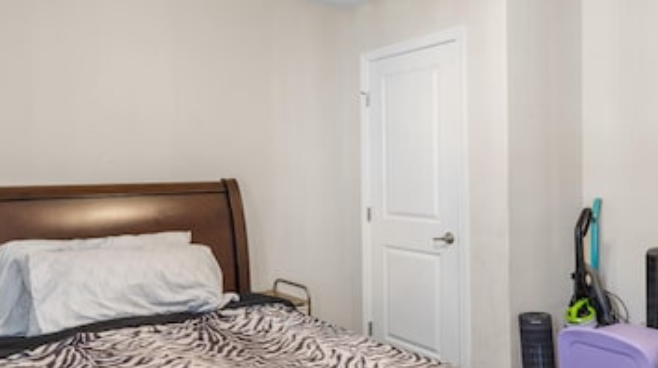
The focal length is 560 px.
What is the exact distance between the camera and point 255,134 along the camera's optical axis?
3458mm

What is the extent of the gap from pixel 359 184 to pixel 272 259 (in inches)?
31.3

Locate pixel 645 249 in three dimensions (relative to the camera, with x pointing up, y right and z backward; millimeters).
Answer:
(-349, 1682, -2961)

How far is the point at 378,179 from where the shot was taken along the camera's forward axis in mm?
3697

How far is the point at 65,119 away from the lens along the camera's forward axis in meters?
2.81

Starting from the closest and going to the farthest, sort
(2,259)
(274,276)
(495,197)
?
1. (2,259)
2. (495,197)
3. (274,276)

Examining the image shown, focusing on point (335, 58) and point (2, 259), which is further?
point (335, 58)

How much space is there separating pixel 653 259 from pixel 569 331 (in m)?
0.55

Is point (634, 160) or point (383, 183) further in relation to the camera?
point (383, 183)

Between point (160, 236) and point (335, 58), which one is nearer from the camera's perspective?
point (160, 236)

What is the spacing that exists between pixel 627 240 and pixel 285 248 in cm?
198

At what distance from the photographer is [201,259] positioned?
8.44ft

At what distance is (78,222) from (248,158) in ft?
3.56

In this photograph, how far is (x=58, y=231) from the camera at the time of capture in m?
2.59

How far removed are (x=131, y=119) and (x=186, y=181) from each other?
445mm

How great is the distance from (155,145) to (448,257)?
1755mm

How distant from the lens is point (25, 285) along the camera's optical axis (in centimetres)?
231

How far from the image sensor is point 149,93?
3.06m

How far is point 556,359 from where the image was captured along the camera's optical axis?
9.72 ft

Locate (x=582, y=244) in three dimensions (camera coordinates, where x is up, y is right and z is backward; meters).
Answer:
(-0.33, 1.39, -3.07)

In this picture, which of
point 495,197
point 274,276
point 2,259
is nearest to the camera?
point 2,259

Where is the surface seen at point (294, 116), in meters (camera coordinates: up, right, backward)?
(0.44, -0.22, -3.64)

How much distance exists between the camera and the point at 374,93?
12.1 ft
